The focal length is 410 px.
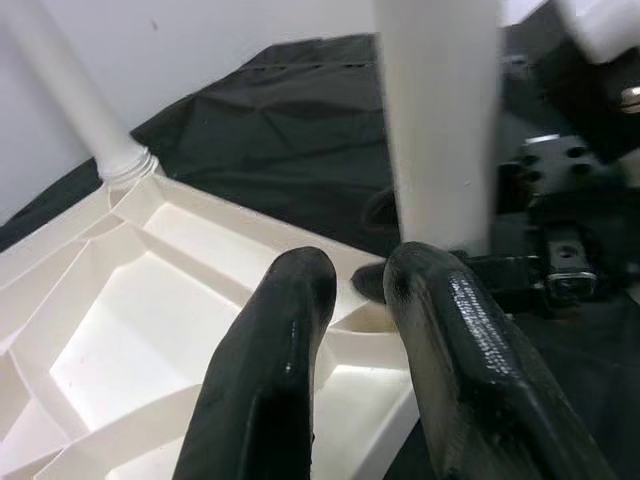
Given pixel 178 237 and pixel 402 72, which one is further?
pixel 178 237

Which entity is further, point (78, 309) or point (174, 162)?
point (174, 162)

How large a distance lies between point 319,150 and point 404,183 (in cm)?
23.3

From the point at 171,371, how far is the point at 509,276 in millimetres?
186

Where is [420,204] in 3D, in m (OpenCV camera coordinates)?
(0.036, -0.013, 0.154)

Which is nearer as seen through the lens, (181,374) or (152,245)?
(181,374)

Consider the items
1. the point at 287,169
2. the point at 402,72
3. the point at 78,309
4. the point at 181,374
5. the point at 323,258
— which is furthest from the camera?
the point at 287,169

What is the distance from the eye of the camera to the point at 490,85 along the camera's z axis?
12.8 centimetres

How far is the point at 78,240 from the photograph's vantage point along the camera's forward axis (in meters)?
0.307

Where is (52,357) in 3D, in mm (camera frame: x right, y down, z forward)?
(-172, 75, 258)

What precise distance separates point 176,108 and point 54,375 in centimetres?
35.9

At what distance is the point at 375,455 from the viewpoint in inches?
6.61

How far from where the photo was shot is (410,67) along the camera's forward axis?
12.4 centimetres

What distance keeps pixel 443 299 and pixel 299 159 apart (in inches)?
12.55

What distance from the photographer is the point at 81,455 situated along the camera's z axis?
0.609 ft

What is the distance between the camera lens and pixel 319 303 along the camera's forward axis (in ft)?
0.274

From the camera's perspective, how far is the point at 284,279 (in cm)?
7.9

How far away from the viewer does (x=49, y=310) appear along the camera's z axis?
0.269 m

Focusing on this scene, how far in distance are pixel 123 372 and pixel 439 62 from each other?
23.5cm

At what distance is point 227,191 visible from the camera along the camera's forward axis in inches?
14.08

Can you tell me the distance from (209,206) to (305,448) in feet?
0.904

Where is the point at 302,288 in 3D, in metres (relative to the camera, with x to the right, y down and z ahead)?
(-0.004, 0.009, 0.077)

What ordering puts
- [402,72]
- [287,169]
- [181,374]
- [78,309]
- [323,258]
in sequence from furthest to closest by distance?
[287,169], [78,309], [181,374], [402,72], [323,258]
